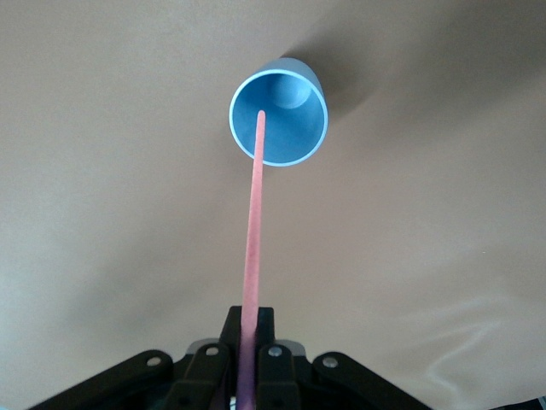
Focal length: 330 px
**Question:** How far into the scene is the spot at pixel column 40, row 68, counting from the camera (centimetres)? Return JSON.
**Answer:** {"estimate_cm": 35.5}

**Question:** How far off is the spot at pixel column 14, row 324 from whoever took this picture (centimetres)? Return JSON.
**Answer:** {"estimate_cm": 64.3}

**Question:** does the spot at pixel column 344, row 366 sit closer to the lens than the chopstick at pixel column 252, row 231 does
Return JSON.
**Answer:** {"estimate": true}

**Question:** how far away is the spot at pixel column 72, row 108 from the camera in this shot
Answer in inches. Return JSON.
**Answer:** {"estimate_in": 14.9}

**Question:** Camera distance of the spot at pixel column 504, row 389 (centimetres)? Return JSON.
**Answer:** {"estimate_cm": 61.8}

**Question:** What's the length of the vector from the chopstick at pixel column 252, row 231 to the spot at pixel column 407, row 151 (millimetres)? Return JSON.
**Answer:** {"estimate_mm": 258}

